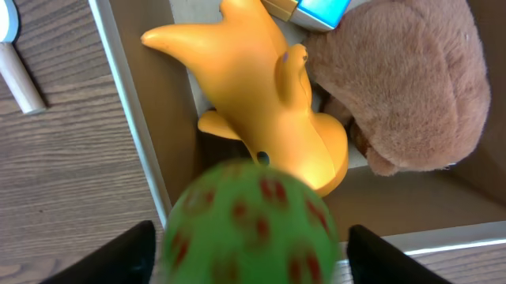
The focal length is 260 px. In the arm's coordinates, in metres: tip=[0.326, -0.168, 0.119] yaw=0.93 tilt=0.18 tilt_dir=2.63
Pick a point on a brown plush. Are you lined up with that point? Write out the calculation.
Brown plush: at (398, 63)
Spot straight below the gripper: (255, 165)
Error right in the picture ≈ 0.068 m
Error up in the picture ≈ 0.062 m
Picture right, in the arm's axes = (cos(yaw), sin(yaw)) = (cos(0.93), sin(0.93)) = (0.598, 0.802)
Picture up, in the arm's axes = (-sin(yaw), cos(yaw)) = (-0.802, 0.598)
Move = error right * picture right + error up * picture up = 0.068 * (0.598, 0.802) + 0.062 * (-0.802, 0.598) = (-0.009, 0.092) m
Goal = tip + move = (0.326, -0.168) + (-0.009, 0.092) = (0.317, -0.076) m
Distance to move = sqrt((-0.009)^2 + 0.092^2) = 0.092 m
Lined up (within 0.02 m)? 0.092 >= 0.02, so no
